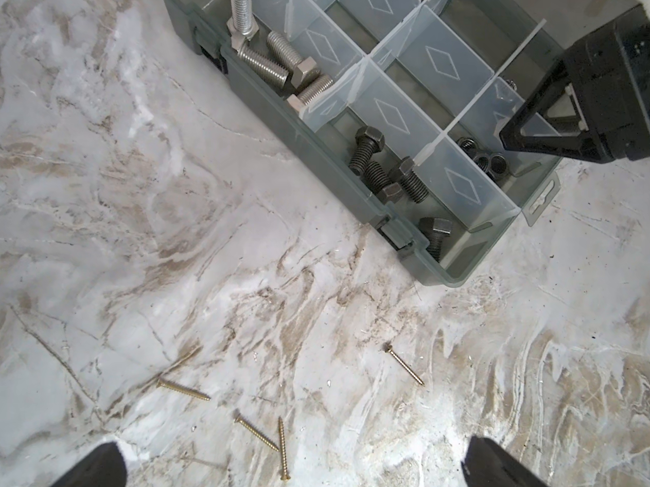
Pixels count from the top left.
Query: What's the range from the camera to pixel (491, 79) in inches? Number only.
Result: 10.5
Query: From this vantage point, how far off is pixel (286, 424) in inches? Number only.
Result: 9.8
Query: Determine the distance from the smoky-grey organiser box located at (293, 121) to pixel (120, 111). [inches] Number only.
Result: 5.7
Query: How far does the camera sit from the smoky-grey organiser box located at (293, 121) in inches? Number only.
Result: 9.8
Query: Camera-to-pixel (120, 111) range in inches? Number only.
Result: 10.8
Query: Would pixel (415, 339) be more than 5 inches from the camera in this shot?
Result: Yes
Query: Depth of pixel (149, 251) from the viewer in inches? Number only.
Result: 10.1
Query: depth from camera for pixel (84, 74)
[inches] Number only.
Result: 10.8
